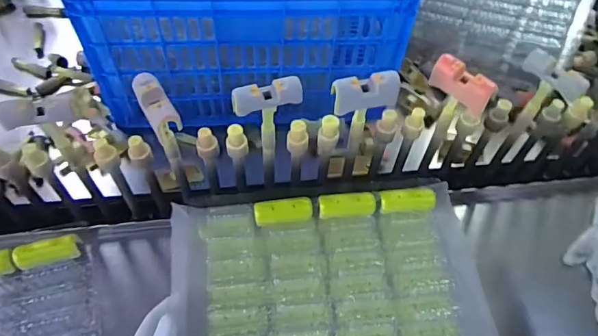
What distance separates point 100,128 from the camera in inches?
29.99

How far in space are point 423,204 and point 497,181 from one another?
0.168 metres

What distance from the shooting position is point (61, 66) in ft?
2.764

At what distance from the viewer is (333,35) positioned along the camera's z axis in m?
0.666

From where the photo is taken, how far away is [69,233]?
24.97 inches

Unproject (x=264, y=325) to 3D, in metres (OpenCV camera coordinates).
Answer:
(-0.043, 0.194, 0.563)

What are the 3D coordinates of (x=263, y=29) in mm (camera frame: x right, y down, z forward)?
(-50, -193, 638)

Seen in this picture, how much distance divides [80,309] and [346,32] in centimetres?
52.3

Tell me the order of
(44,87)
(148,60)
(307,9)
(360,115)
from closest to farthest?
(360,115), (307,9), (148,60), (44,87)

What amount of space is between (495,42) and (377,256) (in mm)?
472

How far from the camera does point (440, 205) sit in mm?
661

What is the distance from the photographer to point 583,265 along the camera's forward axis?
67.2cm

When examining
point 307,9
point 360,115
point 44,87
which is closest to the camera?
point 360,115

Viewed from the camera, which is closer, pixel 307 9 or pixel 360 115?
pixel 360 115

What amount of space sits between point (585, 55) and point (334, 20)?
1.889 ft

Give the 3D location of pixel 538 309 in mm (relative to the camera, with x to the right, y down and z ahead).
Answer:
(349, 207, 661)

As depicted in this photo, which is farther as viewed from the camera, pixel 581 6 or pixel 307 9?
pixel 581 6

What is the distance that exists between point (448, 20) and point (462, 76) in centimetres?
35.1

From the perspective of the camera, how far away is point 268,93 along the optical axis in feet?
1.663

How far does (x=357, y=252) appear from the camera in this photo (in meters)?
0.617

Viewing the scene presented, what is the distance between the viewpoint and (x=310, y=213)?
62.2 centimetres

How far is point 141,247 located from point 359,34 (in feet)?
1.452

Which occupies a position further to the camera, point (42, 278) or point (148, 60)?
point (148, 60)
